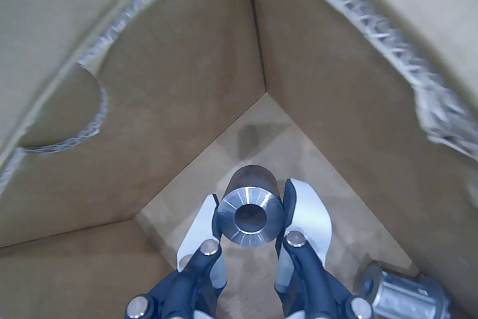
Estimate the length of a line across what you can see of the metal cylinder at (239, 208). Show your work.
Actual size ≈ 3.2 cm
Endpoints: (217, 214), (280, 199)
Size in pixels = √((280 - 217)² + (214 - 199)²) = 65 px
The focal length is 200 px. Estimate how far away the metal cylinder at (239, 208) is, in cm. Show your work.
Depth = focal length × actual size / size in pixels = 200 × 3.2 / 65 = 9.8 cm
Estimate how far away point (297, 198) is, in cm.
10.5
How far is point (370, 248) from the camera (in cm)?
20.9
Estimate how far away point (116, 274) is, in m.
0.18
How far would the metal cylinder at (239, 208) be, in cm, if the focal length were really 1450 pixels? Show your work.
Depth = focal length × actual size / size in pixels = 1450 × 3.2 / 65 = 71.4 cm
